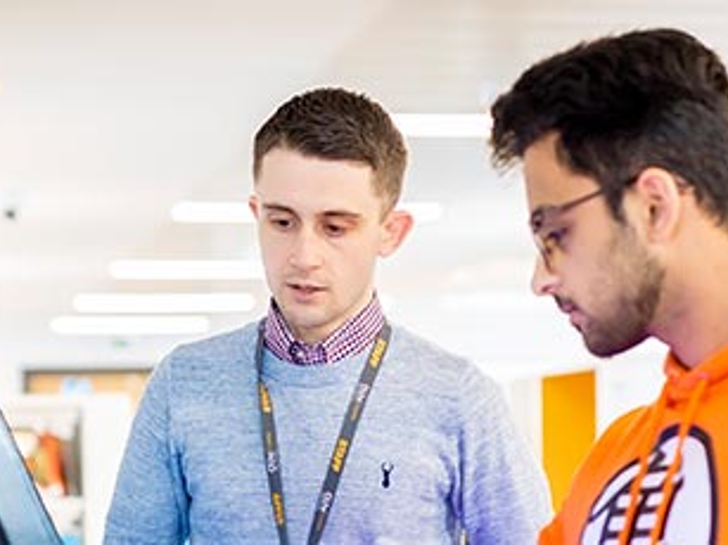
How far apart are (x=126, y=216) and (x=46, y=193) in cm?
103

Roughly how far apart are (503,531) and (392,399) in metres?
0.16

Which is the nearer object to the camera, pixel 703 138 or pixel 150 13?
pixel 703 138

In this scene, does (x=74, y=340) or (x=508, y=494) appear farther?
(x=74, y=340)

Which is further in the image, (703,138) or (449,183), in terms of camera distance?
(449,183)

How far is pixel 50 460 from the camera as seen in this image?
249 inches

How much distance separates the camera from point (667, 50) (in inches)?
54.9

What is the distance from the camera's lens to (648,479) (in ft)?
4.82

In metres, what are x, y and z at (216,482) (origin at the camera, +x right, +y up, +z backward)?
(-0.13, -0.18, -1.96)

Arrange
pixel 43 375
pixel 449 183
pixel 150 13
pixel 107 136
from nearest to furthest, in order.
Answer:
pixel 150 13 → pixel 107 136 → pixel 449 183 → pixel 43 375

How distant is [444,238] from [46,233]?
200 cm

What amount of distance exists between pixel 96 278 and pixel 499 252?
3.10 m

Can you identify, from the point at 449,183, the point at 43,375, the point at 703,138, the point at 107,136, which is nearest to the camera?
the point at 703,138

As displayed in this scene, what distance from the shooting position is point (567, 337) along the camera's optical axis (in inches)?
704

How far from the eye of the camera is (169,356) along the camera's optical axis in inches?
80.9

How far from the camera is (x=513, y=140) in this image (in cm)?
149

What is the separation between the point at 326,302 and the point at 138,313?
16110 mm

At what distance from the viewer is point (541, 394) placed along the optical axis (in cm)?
974

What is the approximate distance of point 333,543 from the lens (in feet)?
6.35

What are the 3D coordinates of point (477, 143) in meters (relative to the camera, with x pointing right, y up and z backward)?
(0.38, 0.43, -7.57)

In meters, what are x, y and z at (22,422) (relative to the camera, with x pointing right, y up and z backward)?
(-0.96, -0.42, -6.35)

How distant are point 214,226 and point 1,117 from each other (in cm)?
370

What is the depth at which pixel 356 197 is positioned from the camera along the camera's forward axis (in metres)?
1.89
